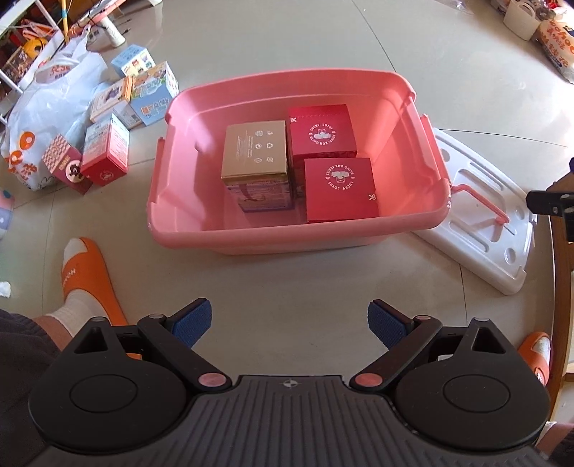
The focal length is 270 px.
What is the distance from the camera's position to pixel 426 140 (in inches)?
9.01

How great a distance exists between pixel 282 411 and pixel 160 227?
213mm

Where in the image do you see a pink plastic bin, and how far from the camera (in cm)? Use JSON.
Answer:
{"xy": [251, 237], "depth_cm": 20.8}

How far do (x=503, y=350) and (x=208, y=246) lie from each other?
0.21m

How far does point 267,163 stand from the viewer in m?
0.28

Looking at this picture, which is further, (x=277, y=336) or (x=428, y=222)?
(x=277, y=336)

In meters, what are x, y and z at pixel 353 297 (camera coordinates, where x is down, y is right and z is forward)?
(0.080, 0.086, 0.347)

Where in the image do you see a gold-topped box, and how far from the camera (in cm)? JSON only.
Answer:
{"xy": [255, 150], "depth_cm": 28.0}

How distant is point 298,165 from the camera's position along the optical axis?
29.2 cm

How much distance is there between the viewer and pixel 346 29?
19.71 inches

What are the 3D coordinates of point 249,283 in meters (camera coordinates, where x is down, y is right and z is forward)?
(0.062, -0.055, 0.362)

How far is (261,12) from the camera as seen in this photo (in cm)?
54.7

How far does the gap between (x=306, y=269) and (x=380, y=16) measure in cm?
71.4

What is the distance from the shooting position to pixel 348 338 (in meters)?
0.33

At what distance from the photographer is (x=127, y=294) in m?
0.37

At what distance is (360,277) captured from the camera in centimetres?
35.2

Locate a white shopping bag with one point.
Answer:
(47, 107)

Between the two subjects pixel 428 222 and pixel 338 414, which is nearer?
pixel 338 414

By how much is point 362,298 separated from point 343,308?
0.098 feet

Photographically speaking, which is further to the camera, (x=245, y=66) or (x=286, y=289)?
(x=245, y=66)
